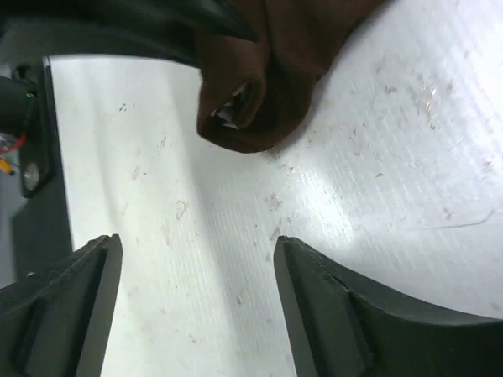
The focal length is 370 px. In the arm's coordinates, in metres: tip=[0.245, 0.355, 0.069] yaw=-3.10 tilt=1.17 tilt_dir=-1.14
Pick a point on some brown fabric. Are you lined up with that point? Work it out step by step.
Brown fabric: pixel (304, 26)
Spot straight below the gripper: (276, 245)
Offset right in the image ~ 0.026 m
Offset up in the image ~ 0.112 m
Image right, in the arm's axes = (cos(yaw), sin(yaw)) = (cos(-3.10), sin(-3.10)) = (-0.999, -0.042)
Image up, in the arm's axes = (-sin(yaw), cos(yaw)) = (0.042, -0.999)
Move = offset right * image right + offset up * image up = 0.026 * (-0.999, -0.042) + 0.112 * (0.042, -0.999) = (-0.021, -0.113) m
Target = tip + move = (0.245, 0.355) + (-0.021, -0.113) = (0.224, 0.242) m
Distance to move = sqrt((-0.021)**2 + (-0.113)**2) = 0.115 m
Lined up (within 0.02 m)? 0.115 >= 0.02, so no
